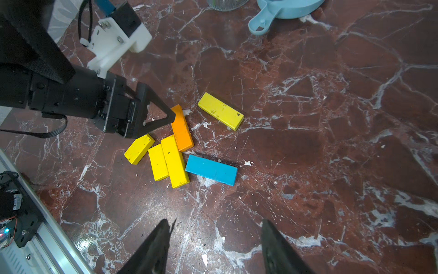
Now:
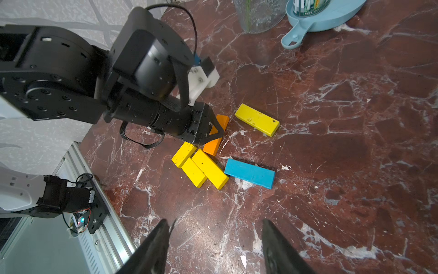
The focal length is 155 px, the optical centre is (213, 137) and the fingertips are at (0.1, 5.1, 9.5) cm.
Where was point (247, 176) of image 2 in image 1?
[209, 173]
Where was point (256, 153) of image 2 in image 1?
[220, 148]
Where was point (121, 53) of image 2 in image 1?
out of view
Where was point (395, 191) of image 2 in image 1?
[339, 185]
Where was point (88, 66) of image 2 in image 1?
out of view
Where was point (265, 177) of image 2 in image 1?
[227, 174]
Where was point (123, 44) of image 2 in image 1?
out of view
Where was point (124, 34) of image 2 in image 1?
out of view
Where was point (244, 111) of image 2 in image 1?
[207, 101]
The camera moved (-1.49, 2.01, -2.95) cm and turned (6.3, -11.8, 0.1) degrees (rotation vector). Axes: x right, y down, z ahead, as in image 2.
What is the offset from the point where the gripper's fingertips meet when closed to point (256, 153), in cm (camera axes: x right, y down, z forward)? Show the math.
Same point in image 1: (220, 148)
Lens distortion: small
Without the rotation = (220, 148) rotated by (-6.3, 11.8, -0.1) degrees = (253, 166)
Disparity in y = 166 − 153 = 13 px
Pixels from centre = 166 − 137 = 29 px
Depth = (focal length × move down − pixels from centre × move ahead) ÷ disparity = (155 × 2.01 − 29 × (-2.95)) ÷ 13 = (311.55 − (-85.55)) ÷ 13 = 397.1 ÷ 13 = 30.5 cm
Right of the camera ≈ 8.5 cm
Down from the camera ≈ 3.0 cm
From the fingertips = (right, down, depth) − fingertips = (8.5, 3.0, 30.5) − (0.1, 5.1, 9.5) = (8.4, -2.1, 21.0) cm
Would closing now pinch that exact spot? no
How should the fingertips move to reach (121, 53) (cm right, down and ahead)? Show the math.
Same point in image 1: out of view, so can't triangulate
Depth by eye ≈ 14.8 cm
Right of the camera ≈ -8.9 cm
Down from the camera ≈ -7.5 cm
From the fingertips = (right, down, depth) − fingertips = (-8.9, -7.5, 14.8) − (0.1, 5.1, 9.5) = (-9.0, -12.6, 5.3) cm
Would closing now pinch that exact spot? no
